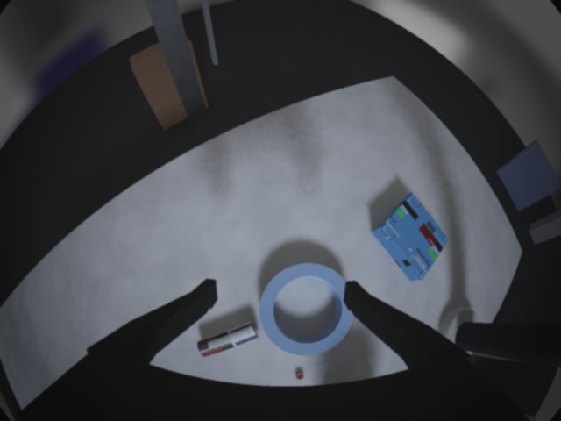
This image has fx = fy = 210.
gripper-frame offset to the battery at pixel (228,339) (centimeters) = left 6, down 8, forward 4
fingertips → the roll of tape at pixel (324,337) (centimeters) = 11
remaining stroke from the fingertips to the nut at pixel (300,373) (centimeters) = 4
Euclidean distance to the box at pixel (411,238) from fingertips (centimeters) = 19
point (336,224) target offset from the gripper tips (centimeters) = right 7, up 3, forward 12
